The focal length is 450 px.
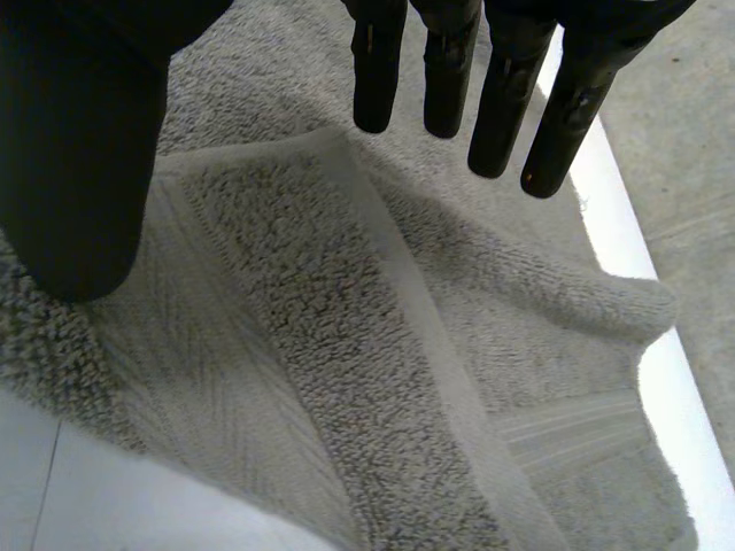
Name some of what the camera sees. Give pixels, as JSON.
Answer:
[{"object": "towel", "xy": [346, 346]}]

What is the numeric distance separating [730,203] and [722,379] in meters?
0.185

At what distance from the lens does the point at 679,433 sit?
1.196 feet

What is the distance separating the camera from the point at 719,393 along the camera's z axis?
0.444 metres

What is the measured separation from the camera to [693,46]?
0.546 m

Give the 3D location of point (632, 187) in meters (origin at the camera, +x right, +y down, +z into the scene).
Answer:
(0.335, -0.105, 0.559)

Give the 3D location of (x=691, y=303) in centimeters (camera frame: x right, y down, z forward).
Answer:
(35.3, 3.4, 48.1)

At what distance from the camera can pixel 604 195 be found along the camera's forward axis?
478 mm

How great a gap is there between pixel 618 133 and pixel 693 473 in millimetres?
422

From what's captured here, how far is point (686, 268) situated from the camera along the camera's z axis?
49.3cm

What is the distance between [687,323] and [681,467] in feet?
0.653

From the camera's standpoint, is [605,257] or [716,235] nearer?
[605,257]

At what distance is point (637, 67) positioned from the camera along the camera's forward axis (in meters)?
0.591

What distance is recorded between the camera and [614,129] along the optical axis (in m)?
0.595

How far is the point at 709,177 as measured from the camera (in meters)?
0.499

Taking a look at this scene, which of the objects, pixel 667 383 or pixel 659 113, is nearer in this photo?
pixel 667 383

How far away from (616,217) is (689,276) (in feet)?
0.359
